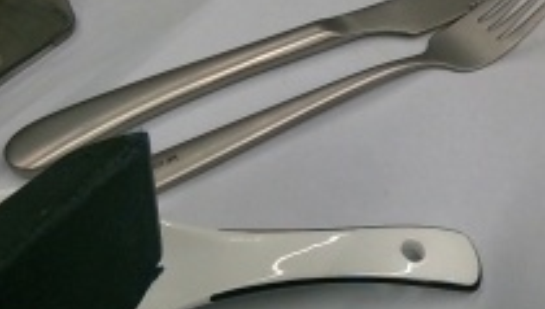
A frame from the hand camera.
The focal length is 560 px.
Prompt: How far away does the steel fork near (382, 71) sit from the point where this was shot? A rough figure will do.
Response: about 0.19 m

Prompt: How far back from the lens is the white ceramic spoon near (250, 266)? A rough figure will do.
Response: about 0.16 m

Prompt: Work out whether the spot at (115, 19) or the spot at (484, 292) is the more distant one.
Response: the spot at (115, 19)

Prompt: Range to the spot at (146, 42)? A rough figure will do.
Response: about 0.21 m

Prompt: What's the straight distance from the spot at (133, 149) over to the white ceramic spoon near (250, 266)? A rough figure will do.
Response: about 0.08 m

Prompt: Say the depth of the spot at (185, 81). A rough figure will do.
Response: about 0.19 m

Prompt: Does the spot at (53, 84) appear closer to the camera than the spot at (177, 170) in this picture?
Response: no

